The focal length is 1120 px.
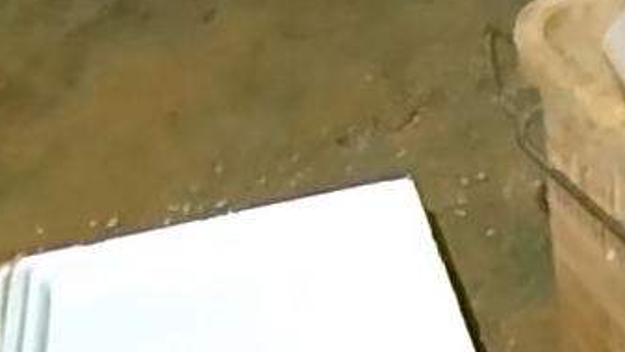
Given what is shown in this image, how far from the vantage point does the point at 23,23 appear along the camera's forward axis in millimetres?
1778

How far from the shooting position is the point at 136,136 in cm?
145.3

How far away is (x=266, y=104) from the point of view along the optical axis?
1.490 metres

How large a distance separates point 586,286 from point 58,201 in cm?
69.3

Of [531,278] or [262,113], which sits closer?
[531,278]

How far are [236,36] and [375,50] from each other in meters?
0.222

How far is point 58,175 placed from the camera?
1.383m

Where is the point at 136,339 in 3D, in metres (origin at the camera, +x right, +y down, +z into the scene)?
(-0.163, 0.152, 1.060)

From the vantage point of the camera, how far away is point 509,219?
47.84 inches

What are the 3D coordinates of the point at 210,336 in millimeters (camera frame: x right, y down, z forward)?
(-95, 151, 1068)

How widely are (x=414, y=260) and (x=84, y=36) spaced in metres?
0.868

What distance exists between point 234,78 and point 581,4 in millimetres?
771

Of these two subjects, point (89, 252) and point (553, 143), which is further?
point (89, 252)

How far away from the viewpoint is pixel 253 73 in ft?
5.137

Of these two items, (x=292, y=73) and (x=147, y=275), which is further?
(x=292, y=73)

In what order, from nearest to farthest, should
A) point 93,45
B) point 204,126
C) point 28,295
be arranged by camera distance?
1. point 28,295
2. point 204,126
3. point 93,45

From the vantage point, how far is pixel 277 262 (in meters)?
1.117

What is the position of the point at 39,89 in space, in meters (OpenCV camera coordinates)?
(-0.378, -0.121, 1.581)

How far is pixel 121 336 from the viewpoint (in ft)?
3.477

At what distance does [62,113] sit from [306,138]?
1.136 ft

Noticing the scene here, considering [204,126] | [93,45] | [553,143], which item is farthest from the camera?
[93,45]

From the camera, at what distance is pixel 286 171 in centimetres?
134.5

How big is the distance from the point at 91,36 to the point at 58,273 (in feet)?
2.226
